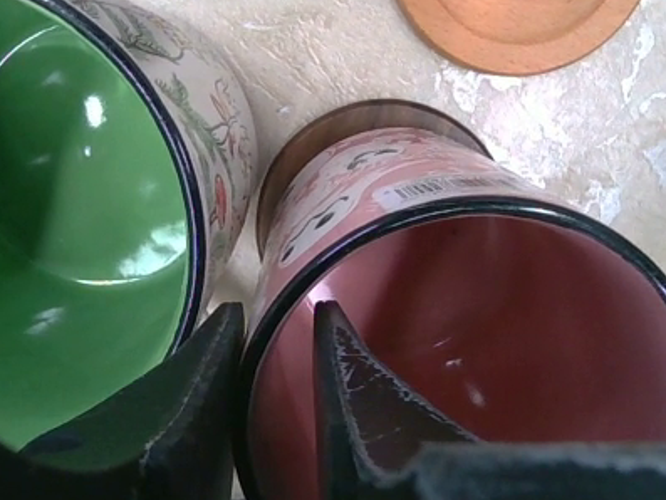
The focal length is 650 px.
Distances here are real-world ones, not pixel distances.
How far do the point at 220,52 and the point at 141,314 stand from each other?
0.299 ft

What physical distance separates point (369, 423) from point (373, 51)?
16.6cm

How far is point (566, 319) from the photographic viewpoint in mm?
169

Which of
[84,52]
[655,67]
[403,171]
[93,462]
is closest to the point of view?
[93,462]

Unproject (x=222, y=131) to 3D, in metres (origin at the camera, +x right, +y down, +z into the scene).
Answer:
(-0.026, -0.028, 0.150)

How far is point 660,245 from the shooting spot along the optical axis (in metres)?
0.243

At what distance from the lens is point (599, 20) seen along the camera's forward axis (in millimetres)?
215

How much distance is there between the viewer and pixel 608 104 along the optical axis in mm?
228

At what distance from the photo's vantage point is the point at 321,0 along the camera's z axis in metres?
0.215

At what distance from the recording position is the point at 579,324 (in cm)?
16.3

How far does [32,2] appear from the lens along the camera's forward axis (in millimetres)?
105

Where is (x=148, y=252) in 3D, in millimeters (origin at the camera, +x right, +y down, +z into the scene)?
(-63, 1, 223)

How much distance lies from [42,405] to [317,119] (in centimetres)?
12.5

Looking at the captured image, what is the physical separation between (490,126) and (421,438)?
172 mm

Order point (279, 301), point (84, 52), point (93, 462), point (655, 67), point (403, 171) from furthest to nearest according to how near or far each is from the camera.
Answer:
point (655, 67) > point (84, 52) > point (403, 171) > point (279, 301) > point (93, 462)

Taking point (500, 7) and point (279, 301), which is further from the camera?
point (500, 7)

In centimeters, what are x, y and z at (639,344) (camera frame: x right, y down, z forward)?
(6.4, 2.0, 13.9)

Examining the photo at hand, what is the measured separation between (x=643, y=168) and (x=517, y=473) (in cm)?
23.0

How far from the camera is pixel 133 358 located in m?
0.159

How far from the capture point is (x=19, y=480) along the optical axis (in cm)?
4.2

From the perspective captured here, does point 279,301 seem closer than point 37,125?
Yes

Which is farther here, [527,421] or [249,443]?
[527,421]

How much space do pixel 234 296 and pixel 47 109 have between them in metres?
0.092
